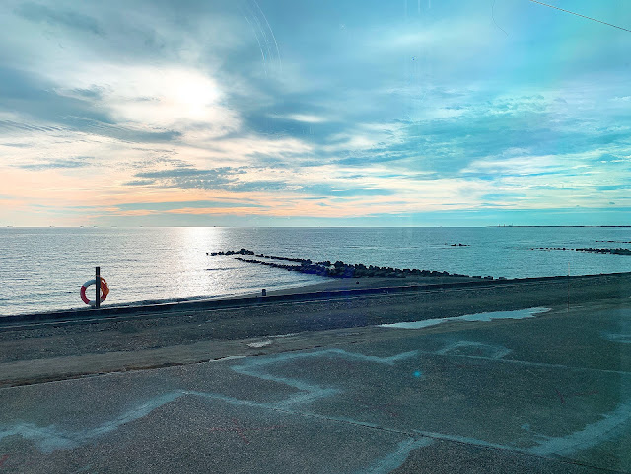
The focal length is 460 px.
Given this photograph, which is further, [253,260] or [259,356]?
[253,260]

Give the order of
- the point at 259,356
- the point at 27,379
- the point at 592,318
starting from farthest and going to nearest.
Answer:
1. the point at 592,318
2. the point at 259,356
3. the point at 27,379

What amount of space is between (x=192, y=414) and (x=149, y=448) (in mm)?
930

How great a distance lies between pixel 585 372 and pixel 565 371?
0.95ft

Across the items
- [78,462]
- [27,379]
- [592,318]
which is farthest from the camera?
[592,318]

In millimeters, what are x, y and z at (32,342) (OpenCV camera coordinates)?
(-5948, 2204, 9672)

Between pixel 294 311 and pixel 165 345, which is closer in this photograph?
pixel 165 345

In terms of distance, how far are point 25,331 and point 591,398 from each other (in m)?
11.5

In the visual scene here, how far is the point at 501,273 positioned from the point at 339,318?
44.0m

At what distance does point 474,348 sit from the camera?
8.87 m

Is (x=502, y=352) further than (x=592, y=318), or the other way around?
(x=592, y=318)

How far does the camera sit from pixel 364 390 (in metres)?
6.42

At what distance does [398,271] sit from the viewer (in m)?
48.3

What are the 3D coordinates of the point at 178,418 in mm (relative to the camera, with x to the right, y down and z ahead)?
(-1599, 2119, 5398)

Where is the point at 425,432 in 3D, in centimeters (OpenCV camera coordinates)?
(121, 214, 506)

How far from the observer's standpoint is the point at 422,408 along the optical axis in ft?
18.9

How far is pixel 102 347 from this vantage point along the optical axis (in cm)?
945

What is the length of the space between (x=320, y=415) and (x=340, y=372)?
1735mm

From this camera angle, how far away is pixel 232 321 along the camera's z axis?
12398 millimetres

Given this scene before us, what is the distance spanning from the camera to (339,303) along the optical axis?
15625mm

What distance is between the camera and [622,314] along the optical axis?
1261cm

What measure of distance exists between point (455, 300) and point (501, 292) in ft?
11.0

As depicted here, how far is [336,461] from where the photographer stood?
173 inches
